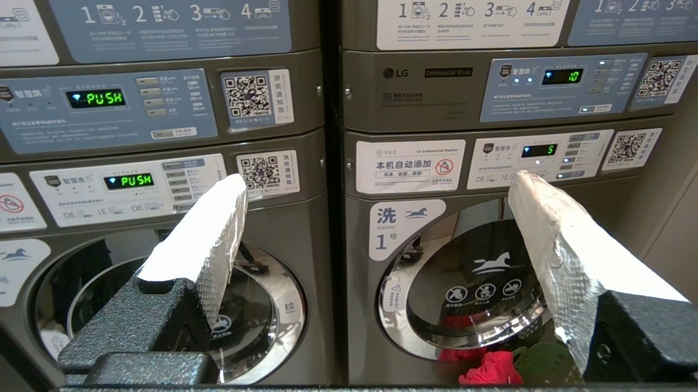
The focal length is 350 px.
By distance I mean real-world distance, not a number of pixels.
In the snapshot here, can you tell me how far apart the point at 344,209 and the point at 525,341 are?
26.98 inches

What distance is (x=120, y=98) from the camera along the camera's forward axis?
49.6 centimetres

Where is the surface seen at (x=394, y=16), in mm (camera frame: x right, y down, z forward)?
(63, -255, 497)

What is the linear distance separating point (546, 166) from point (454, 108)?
0.794ft

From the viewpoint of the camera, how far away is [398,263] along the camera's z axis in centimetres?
76.7

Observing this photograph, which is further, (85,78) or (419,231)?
(419,231)

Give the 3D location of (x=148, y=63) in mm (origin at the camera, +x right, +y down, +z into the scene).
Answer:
(-275, -182, 479)

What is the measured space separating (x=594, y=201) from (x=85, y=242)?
3.272ft

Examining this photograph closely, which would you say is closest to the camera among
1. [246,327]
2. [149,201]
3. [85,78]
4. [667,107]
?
[85,78]

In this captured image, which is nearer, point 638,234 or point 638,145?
point 638,145

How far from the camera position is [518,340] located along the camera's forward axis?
96.9cm

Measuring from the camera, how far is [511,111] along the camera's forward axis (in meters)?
0.595

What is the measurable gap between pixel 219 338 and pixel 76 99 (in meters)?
0.573

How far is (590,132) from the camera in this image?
0.649m

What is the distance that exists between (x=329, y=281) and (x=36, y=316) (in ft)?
1.892

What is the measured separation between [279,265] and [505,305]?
0.595m

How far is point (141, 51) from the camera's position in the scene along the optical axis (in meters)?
0.471

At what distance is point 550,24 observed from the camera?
0.525 meters

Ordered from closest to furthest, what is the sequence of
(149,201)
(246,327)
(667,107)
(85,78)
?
(85,78)
(149,201)
(667,107)
(246,327)

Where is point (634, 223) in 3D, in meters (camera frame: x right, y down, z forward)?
(0.697, 0.066, 0.858)

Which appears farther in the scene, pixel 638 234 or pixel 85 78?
pixel 638 234

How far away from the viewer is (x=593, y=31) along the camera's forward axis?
542 millimetres

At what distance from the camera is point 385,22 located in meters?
0.501
